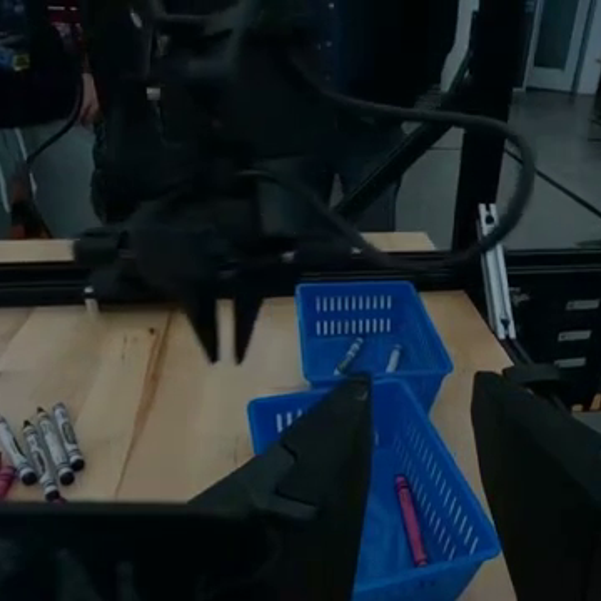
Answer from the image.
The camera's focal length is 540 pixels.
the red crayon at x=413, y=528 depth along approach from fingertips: 17.4 cm
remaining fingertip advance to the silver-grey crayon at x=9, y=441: 23.2 cm
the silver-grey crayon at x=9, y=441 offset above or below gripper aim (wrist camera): down 16.9 cm
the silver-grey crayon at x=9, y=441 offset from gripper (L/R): left 27.7 cm
